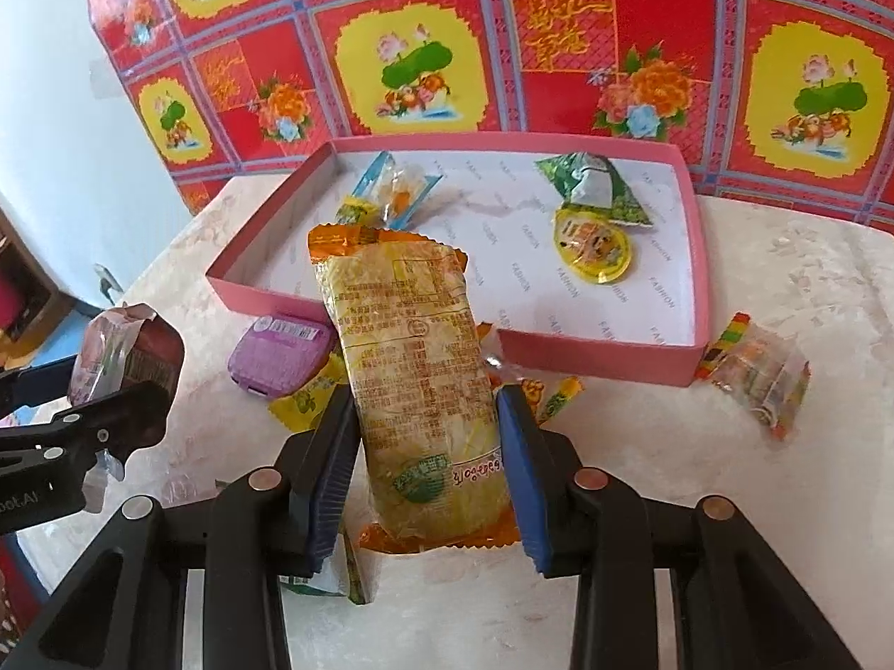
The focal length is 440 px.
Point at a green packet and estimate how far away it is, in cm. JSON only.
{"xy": [593, 183], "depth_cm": 23.2}
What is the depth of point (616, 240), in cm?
22.1
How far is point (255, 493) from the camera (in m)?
0.07
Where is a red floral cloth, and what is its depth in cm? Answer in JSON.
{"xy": [572, 20], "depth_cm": 22.4}
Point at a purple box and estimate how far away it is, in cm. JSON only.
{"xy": [282, 354], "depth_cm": 21.5}
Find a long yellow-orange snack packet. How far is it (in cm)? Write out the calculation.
Position in the image: (417, 375)
Edges: (353, 394), (483, 360)
Apparent span = sqrt((483 - 353)^2 + (394 - 360)^2) = 134 px
Real span: about 3.7 cm
Distance from the camera = focal length * real span / apparent span = 440 * 3.7 / 134 = 12.1 cm
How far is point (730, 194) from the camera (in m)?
0.26
